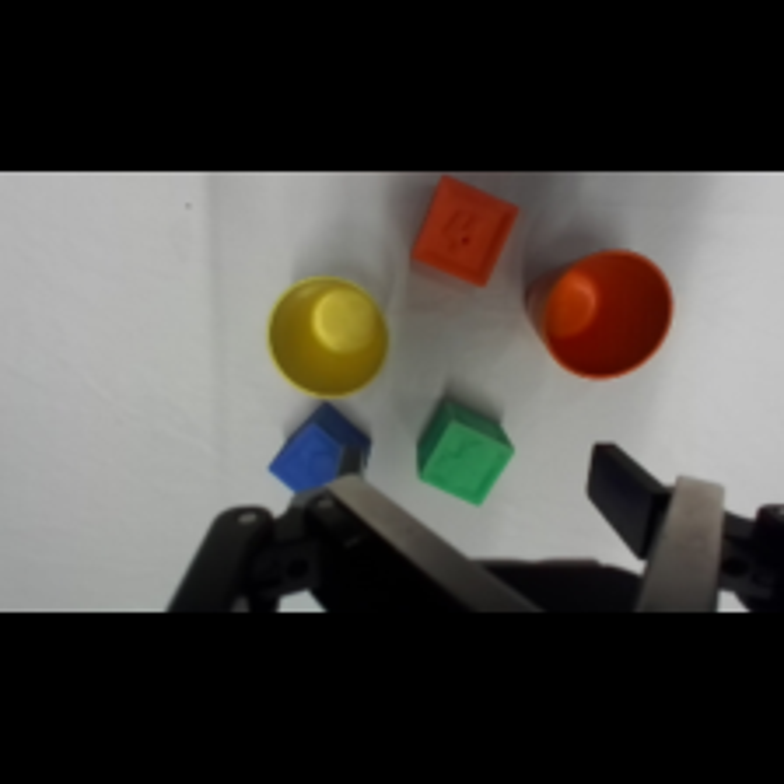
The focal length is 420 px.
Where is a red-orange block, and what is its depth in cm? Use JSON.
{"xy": [463, 232], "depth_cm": 27.8}
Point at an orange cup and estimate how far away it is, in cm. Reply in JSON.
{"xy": [607, 313], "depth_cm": 32.3}
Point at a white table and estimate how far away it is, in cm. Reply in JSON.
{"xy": [124, 316], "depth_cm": 34.9}
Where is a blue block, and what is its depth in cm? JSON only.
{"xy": [316, 453], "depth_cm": 32.7}
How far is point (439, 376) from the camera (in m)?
0.356
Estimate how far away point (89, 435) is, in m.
0.382
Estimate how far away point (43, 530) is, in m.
0.414
